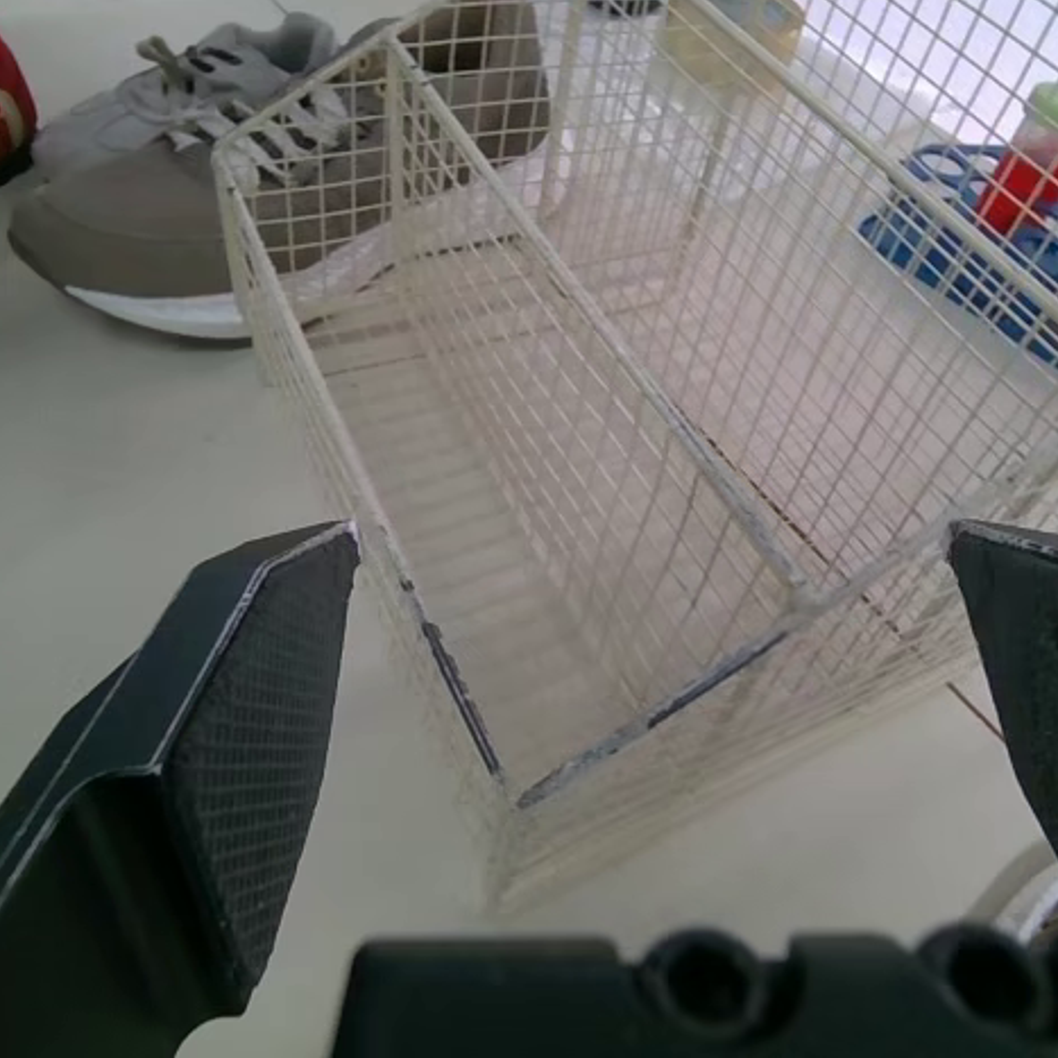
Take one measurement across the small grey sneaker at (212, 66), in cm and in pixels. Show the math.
Physical span ~ 14.0 cm
Edges: (41, 131), (325, 25)
Apparent span = sqrt((325 - 41)**2 + (131 - 25)**2) = 303 px
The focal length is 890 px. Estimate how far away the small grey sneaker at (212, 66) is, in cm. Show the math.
Depth = focal length * physical span / apparent span = 890 * 14.0 / 303 = 41.1 cm
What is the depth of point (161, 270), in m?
0.351
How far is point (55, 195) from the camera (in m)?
0.353
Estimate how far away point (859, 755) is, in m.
0.306
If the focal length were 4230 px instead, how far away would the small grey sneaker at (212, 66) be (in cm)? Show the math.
Depth = focal length * physical span / apparent span = 4230 * 14.0 / 303 = 195.4 cm
